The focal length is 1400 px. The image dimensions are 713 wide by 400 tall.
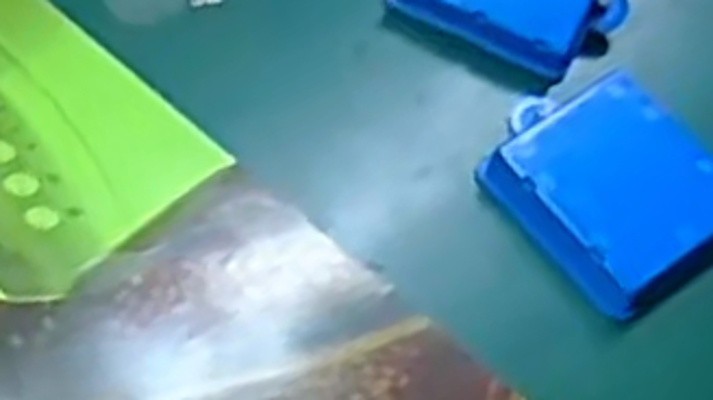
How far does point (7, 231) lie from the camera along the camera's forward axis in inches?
17.51

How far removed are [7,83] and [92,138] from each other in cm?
3.7

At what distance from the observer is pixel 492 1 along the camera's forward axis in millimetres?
498

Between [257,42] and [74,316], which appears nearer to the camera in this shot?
[74,316]

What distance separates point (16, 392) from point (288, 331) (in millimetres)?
88

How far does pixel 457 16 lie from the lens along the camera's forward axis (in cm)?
49.9

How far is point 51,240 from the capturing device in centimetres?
44.6

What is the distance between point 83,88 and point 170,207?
56mm

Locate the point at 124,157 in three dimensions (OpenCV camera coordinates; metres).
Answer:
(-0.077, -0.014, 0.465)

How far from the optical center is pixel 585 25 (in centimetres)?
50.1

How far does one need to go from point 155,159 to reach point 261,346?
0.242 ft

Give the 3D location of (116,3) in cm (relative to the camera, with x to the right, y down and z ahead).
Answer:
(-8.6, -7.1, 49.6)

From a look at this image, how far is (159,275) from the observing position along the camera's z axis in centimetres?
44.6

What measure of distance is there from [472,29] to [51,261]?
0.169 meters

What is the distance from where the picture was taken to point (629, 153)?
47.4 centimetres

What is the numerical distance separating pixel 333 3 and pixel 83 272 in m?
0.143

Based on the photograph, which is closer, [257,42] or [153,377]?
[153,377]

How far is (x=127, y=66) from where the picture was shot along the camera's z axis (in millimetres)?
486

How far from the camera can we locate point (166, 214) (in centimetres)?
45.6

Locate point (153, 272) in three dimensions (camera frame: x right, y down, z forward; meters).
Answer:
(-0.065, 0.023, 0.446)
